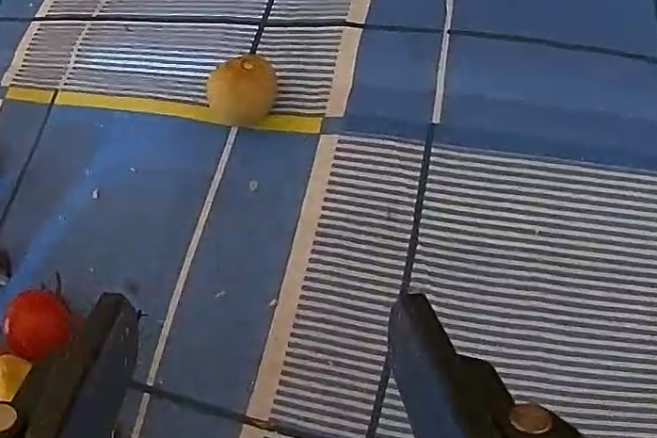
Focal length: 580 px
[request] Would the red tomato at 36,327 be left of centre in a horizontally flipped copy of this image?
[reply] no
[request] If the small yellow fruit at 245,85 is towed to the left on screen, is it being pulled toward the red tomato at 36,327?
[reply] yes
